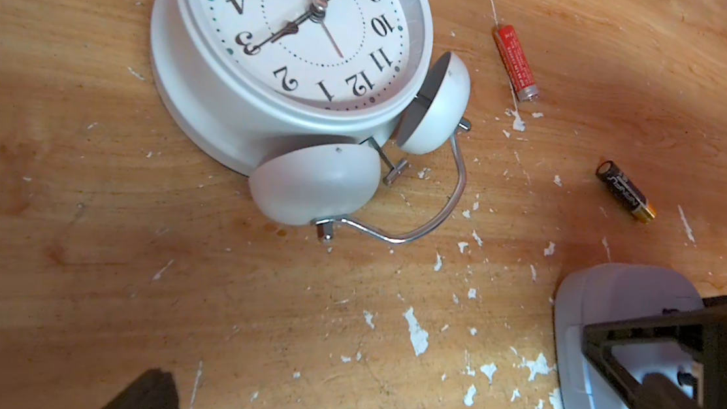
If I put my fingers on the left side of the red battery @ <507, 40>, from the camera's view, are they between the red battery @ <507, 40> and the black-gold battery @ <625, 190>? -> No
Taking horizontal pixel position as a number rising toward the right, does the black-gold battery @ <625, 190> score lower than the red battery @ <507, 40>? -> No
